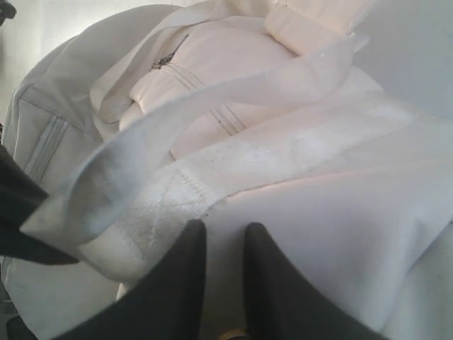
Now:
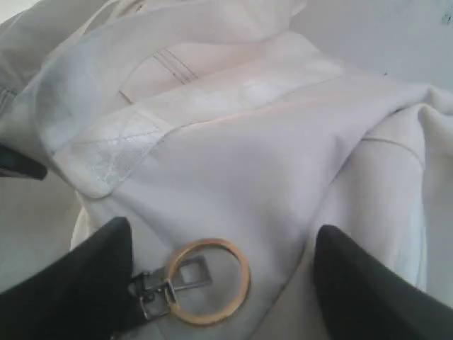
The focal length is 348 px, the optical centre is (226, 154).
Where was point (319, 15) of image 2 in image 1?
[379, 45]
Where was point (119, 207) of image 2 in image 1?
hidden
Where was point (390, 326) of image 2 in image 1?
on the gripper
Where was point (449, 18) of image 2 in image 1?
out of view
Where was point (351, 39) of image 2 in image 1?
[417, 73]
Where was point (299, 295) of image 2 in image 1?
out of view
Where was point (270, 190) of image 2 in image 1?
[327, 285]
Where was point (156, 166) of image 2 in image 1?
hidden
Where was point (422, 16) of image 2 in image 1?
out of view
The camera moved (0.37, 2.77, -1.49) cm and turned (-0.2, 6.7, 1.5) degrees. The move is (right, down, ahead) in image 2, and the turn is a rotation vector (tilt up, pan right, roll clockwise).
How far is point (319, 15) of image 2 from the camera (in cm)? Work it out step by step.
Same point in image 1: (379, 45)
Lens distortion: small
With the camera's turn undone = (379, 45) rotated by (0.2, -6.7, -1.5) degrees = (330, 45)
Shift in y = 45 − 15 = 30 px
Pixels from centre = 45 − 154 = -109 px
Depth = (focal length × move down − pixels from centre × move ahead) / shift = (348 × 2.77 − (-109) × (-1.49)) / 30 = (963.96 − 162.41) / 30 = 801.55 / 30 = 26.7 cm
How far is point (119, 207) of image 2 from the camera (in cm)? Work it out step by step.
Same point in image 1: hidden, so can't triangulate
Depth by eye ≈ 13.6 cm
